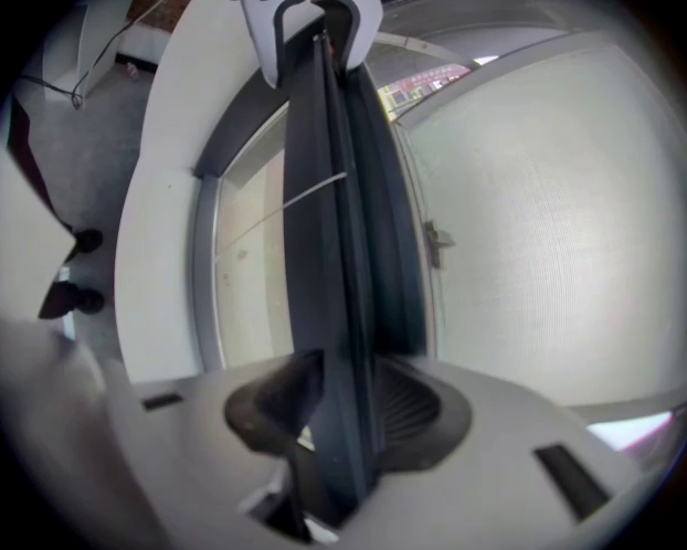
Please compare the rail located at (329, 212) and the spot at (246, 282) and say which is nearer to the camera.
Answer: the rail located at (329, 212)
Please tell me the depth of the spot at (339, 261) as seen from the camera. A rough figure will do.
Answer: 12 cm
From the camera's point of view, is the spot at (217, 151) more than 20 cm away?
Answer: yes
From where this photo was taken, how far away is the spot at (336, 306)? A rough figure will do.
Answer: 12 cm
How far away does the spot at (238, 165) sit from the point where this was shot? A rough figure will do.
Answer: 52 cm
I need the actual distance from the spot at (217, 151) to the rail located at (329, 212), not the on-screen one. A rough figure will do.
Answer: 67 cm
